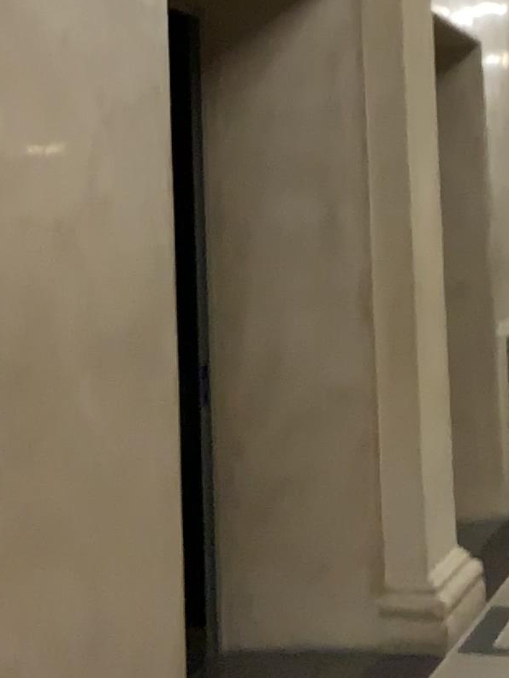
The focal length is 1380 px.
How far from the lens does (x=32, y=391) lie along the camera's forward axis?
10.3 feet

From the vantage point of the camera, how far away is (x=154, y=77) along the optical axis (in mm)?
3732

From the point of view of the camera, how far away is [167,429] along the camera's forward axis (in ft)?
12.6

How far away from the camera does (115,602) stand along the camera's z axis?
11.5 feet

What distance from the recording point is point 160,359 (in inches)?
149
